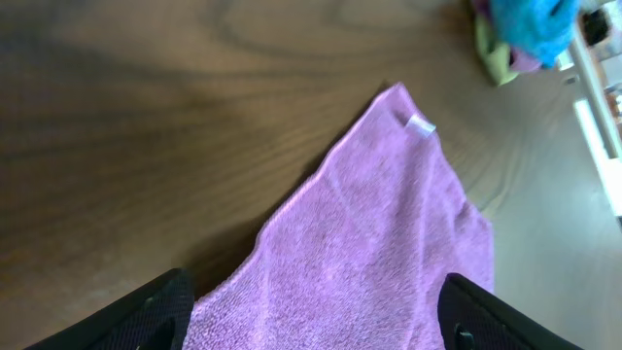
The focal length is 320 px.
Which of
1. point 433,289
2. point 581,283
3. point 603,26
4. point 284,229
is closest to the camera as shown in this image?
point 284,229

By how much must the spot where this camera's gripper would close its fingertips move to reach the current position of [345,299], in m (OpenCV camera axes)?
(0.021, 0.044, 0.101)

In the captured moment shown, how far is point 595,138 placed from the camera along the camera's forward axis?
876mm

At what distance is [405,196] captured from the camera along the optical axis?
250 millimetres

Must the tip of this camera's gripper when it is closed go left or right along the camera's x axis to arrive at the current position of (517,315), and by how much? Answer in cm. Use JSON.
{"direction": "right", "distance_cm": 4.5}

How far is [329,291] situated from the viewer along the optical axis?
0.627 ft

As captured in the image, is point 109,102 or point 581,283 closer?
point 109,102

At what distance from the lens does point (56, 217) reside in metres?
0.125

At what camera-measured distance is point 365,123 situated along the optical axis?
0.243 metres

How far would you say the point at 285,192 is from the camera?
0.633ft

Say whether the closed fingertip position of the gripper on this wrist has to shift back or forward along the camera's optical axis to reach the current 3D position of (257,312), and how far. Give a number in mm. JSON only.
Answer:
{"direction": "forward", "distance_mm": 60}

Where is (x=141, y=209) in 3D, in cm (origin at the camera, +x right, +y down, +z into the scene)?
(-7.9, 1.5, 14.3)

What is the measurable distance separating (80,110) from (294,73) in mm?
128

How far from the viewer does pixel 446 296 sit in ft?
0.299

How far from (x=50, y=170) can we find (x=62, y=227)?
0.93 inches

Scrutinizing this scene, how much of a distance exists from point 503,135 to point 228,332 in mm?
424

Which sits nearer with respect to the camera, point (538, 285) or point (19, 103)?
point (19, 103)

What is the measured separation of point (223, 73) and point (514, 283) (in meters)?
0.372

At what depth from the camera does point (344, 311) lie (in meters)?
0.193

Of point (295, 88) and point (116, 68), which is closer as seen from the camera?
point (116, 68)

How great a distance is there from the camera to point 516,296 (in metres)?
0.348

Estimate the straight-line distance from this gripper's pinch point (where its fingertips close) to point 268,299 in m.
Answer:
0.079

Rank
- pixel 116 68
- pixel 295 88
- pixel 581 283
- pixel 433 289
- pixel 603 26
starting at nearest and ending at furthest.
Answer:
pixel 116 68 < pixel 295 88 < pixel 433 289 < pixel 581 283 < pixel 603 26

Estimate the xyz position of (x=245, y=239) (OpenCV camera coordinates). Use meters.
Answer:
(-0.037, 0.034, 0.171)

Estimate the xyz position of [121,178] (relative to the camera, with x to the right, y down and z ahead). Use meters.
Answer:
(-0.086, 0.001, 0.141)

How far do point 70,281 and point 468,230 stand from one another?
0.293m
